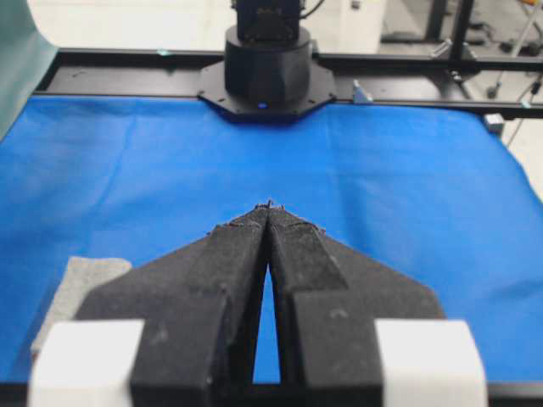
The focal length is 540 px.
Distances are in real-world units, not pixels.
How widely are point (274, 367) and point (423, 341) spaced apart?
0.37 metres

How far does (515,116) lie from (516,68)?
0.514ft

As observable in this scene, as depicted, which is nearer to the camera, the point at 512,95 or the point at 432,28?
the point at 512,95

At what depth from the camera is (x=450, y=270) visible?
1.688 ft

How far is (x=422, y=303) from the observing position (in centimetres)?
8.9

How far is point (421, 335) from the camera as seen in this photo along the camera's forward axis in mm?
79

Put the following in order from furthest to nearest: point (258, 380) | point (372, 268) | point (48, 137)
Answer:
1. point (48, 137)
2. point (258, 380)
3. point (372, 268)

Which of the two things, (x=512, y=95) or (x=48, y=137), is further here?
(x=512, y=95)

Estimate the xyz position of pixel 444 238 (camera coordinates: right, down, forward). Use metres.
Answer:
(0.186, 0.040, 0.552)

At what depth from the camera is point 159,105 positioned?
777 mm

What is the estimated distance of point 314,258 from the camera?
0.368 feet

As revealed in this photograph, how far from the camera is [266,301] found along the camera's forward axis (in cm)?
48.4

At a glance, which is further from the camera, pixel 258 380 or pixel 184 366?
pixel 258 380

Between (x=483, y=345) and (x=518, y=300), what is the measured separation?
0.07 meters

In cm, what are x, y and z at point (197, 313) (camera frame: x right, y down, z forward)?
(-1.1, 1.9, 9.0)

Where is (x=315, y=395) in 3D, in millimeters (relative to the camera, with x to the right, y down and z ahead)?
(8, 29, 80)

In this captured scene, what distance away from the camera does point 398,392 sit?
0.245 feet

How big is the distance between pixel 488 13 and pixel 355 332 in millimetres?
3562

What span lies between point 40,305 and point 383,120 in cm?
50.0

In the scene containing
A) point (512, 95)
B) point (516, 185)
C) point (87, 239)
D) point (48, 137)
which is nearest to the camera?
point (87, 239)

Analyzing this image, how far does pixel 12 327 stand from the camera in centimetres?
45.5

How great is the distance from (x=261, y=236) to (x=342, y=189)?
1.597 feet

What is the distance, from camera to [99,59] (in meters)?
0.89
